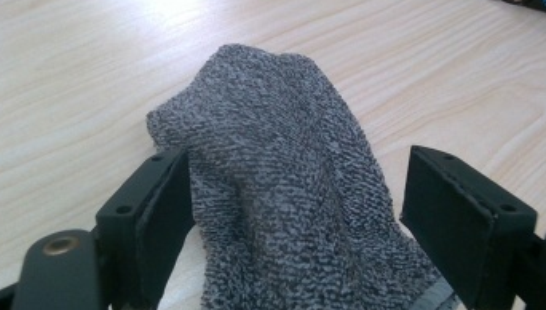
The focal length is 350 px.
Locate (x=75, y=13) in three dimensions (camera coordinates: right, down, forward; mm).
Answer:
(-133, -95, 225)

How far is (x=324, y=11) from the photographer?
24.5cm

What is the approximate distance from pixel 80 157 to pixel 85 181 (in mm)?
15

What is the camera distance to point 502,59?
0.231m

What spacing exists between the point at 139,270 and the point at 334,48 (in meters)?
0.195

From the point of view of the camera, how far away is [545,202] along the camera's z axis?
0.178m

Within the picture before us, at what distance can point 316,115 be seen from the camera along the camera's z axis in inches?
6.64

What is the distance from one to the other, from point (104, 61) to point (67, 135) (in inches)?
2.15

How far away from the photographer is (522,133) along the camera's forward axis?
0.200m

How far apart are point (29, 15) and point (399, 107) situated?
0.245m

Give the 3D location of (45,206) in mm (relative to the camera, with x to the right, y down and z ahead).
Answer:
(-105, 24, 157)

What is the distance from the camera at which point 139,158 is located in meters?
0.173

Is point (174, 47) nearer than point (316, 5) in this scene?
Yes

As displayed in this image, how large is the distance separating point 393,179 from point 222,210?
0.090m

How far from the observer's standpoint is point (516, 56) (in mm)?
234

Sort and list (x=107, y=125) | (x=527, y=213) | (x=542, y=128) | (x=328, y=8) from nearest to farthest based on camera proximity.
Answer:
(x=527, y=213) → (x=107, y=125) → (x=542, y=128) → (x=328, y=8)

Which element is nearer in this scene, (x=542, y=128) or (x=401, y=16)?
(x=542, y=128)

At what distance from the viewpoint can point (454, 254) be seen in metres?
0.080

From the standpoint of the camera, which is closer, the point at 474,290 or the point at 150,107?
the point at 474,290

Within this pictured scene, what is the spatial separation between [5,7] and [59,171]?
0.468ft

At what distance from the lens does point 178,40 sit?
21.9 centimetres

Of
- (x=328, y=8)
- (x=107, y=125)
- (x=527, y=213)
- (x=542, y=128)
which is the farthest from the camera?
(x=328, y=8)

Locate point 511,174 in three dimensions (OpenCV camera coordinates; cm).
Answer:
(12.6, 1.0, 18.4)
